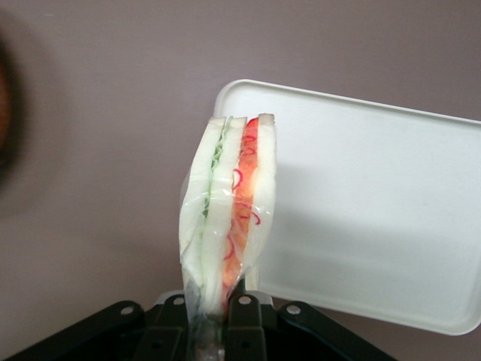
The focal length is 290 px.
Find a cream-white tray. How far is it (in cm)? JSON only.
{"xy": [376, 203], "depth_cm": 36.6}
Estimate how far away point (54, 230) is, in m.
0.41
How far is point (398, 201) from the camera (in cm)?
36.4
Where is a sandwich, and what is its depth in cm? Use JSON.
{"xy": [228, 207], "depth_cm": 15.6}
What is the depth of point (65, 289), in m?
0.42
